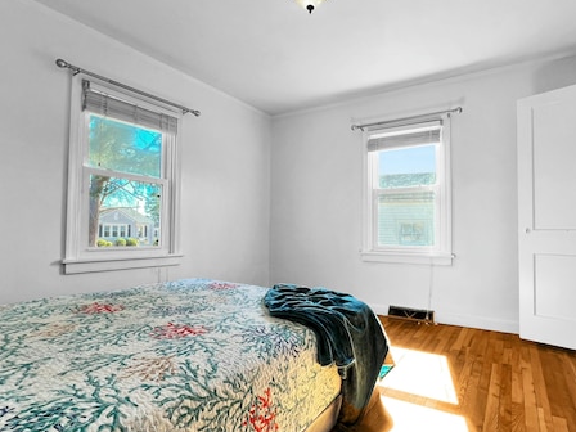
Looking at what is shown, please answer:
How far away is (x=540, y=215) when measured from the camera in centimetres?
260

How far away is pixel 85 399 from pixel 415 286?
3271 mm

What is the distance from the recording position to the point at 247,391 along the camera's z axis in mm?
1027

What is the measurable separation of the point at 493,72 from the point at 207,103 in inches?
118

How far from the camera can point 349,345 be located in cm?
150

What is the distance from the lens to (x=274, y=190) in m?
4.65

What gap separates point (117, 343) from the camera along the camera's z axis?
1242mm

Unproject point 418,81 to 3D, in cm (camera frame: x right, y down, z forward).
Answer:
(143, -145, 344)

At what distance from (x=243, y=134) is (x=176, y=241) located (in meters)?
1.62

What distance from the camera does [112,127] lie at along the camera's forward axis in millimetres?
3095

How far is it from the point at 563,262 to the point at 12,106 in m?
4.28

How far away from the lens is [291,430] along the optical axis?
1.21m

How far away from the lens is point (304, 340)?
4.43ft

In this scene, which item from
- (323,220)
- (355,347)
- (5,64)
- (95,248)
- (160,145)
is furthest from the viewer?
(323,220)

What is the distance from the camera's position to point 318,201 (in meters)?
4.26

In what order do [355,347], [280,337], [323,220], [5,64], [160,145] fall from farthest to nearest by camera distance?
[323,220], [160,145], [5,64], [355,347], [280,337]

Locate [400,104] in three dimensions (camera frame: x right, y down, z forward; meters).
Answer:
(1.30, -1.26, 3.64)

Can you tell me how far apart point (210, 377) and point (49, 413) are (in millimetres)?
354

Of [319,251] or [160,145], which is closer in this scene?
[160,145]

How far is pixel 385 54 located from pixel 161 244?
2.79m

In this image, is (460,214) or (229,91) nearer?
(460,214)

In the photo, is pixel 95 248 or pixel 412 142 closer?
pixel 95 248

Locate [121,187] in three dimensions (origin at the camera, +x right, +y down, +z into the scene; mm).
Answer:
(-1444, -254, 3144)
